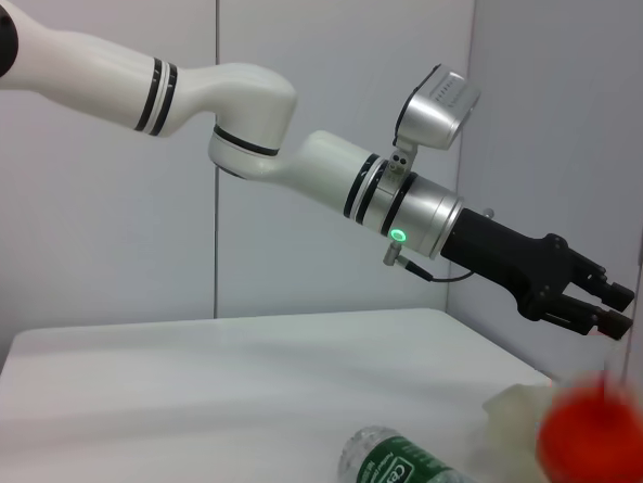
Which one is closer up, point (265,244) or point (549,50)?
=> point (549,50)
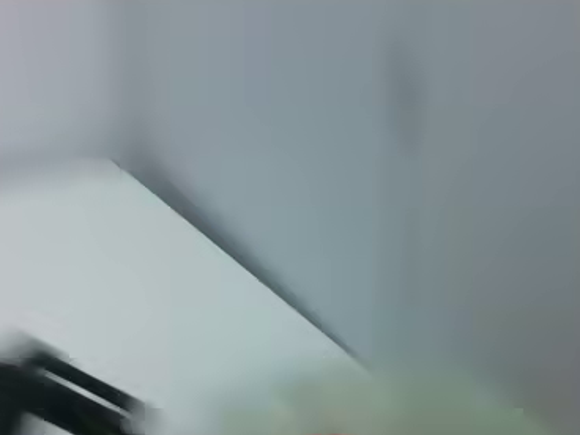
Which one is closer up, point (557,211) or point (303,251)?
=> point (557,211)
